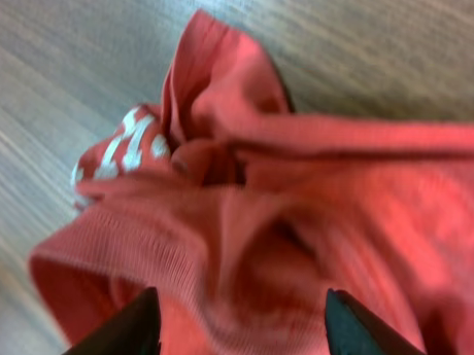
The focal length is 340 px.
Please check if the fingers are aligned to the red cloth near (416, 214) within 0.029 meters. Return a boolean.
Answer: false
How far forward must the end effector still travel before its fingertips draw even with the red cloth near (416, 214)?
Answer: about 0.033 meters
